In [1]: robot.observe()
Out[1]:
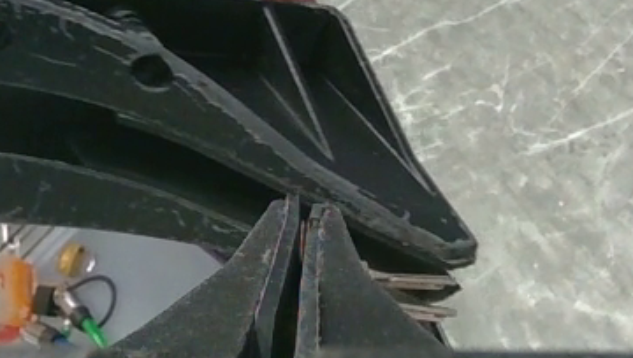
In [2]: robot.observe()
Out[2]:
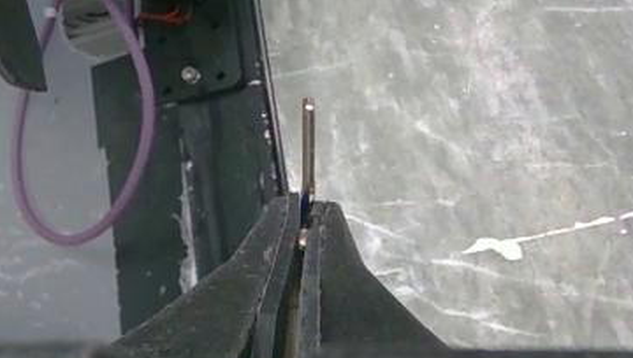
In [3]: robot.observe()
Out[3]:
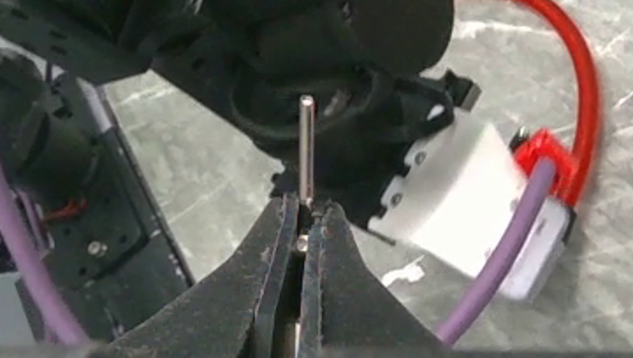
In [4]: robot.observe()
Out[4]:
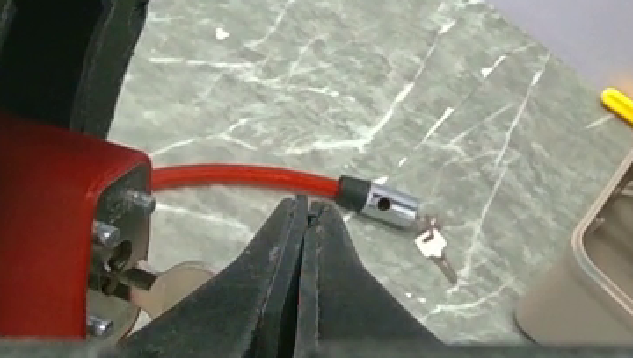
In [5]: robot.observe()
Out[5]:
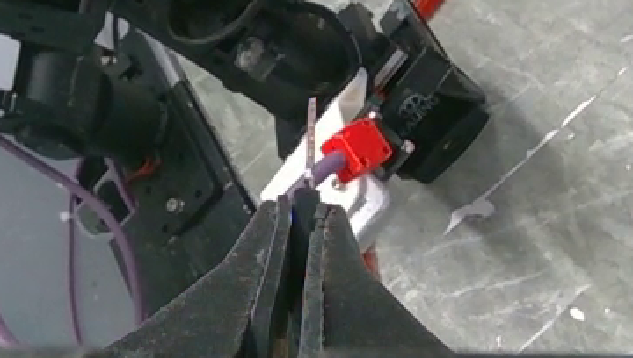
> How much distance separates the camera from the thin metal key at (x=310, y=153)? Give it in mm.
Somewhere near 307 millimetres.
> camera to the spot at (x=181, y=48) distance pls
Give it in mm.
Roughly 353 millimetres from the viewpoint.
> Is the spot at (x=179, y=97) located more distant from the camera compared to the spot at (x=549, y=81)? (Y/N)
Y.
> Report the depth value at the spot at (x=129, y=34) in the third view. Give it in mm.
It's 248 millimetres away.
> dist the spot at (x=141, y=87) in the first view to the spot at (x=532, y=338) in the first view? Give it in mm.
Estimated: 390 millimetres.
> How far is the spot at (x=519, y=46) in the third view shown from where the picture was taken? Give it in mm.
Around 508 millimetres.
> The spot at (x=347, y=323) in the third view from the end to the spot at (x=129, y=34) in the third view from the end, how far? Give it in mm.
Close to 186 millimetres.
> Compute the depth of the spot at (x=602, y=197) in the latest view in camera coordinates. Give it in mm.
The camera is 405 millimetres from the spot at (x=602, y=197) in the latest view.
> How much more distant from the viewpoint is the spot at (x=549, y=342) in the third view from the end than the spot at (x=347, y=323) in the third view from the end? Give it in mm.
Something like 347 millimetres.
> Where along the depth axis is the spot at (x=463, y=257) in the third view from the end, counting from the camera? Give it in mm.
Somewhere near 279 millimetres.
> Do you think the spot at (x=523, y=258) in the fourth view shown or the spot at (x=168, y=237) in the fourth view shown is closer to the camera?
Closer: the spot at (x=168, y=237) in the fourth view shown
